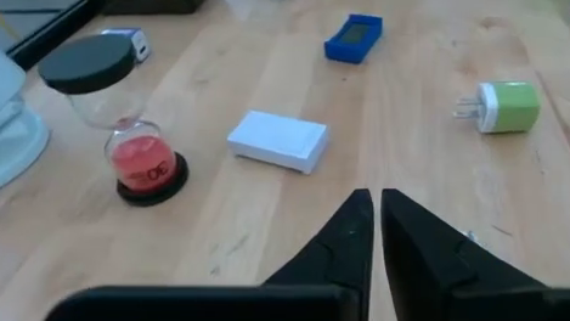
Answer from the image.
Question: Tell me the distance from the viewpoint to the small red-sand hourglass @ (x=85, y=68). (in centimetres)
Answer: 19.0 cm

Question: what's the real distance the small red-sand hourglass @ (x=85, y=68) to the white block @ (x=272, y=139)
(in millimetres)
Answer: 113 mm

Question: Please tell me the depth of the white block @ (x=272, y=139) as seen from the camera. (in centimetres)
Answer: 26.2 cm

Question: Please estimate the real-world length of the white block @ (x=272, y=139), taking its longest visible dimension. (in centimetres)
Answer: 6.3 cm

